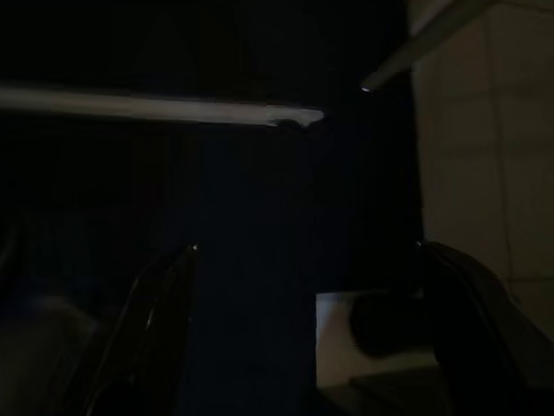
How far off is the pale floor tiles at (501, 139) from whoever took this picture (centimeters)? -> 71cm, roughly.
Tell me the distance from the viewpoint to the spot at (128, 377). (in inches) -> Depth: 3in.
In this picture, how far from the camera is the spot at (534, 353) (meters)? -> The depth is 0.07m.
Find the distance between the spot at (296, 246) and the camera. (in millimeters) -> 557mm from the camera.
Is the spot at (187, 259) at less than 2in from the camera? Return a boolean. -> False
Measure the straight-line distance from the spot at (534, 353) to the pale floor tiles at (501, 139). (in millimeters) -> That's roughly 734mm.
